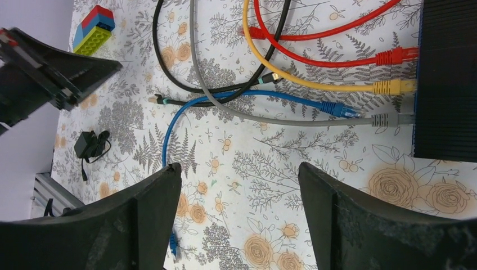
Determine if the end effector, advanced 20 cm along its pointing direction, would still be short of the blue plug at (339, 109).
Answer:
No.
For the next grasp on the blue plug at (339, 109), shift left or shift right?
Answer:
Right.
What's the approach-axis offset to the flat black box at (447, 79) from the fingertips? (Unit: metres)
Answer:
About 0.075 m.
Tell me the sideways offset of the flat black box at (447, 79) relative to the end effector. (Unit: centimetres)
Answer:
Right: 16.4 cm.
